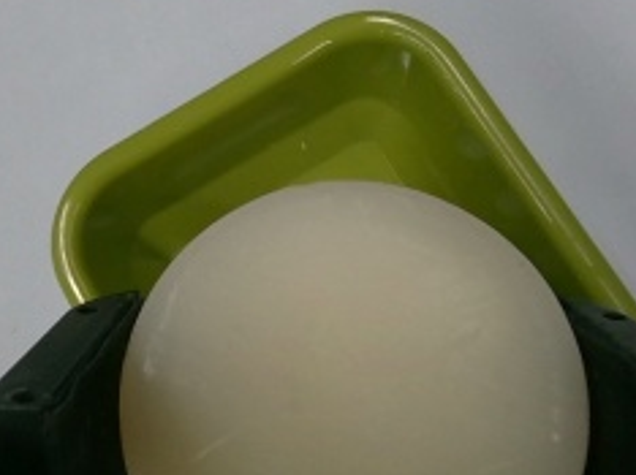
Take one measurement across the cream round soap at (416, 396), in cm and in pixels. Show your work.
True size ≈ 6.2 cm
Edges: (123, 396), (585, 396)
Size in pixels = 585 - 123 = 462 px
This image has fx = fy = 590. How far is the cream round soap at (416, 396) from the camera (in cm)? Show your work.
Distance from the camera = focal length × true size / size in pixels = 590 × 6.2 / 462 = 7.9 cm
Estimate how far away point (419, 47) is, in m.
0.122
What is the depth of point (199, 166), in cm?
13.3
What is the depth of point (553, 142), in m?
0.147
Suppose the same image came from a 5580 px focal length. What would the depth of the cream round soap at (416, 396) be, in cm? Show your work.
Distance from the camera = focal length × true size / size in pixels = 5580 × 6.2 / 462 = 74.9 cm
